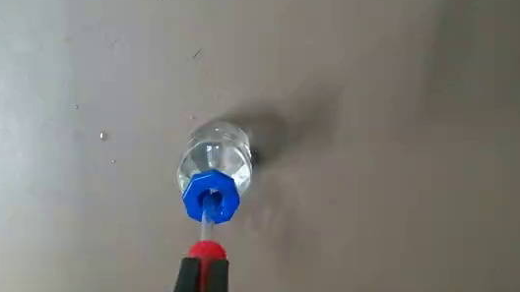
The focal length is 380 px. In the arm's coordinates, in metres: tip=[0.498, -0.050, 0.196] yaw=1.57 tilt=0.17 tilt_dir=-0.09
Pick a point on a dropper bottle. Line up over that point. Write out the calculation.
Dropper bottle: pixel (215, 170)
Going straight down, the gripper lands at: (216, 189)
Error right in the picture ≈ -0.001 m
Error up in the picture ≈ 0.011 m
Picture right, in the arm's axes = (cos(yaw), sin(yaw)) = (cos(1.57), sin(1.57)) = (0.001, 1.000)
Picture up, in the arm's axes = (-sin(yaw), cos(yaw)) = (-1.000, 0.001)
Move = error right × picture right + error up × picture up = -0.001 × (0.001, 1.000) + 0.011 × (-1.000, 0.001) = (-0.011, -0.001) m
New position = tip + move = (0.498, -0.050) + (-0.011, -0.001) = (0.487, -0.051) m
Length of the move = √((-0.011)² + (-0.001)²) = 0.011 m
Lined up before the move (within 0.02 m)? 0.011 < 0.02, so yes
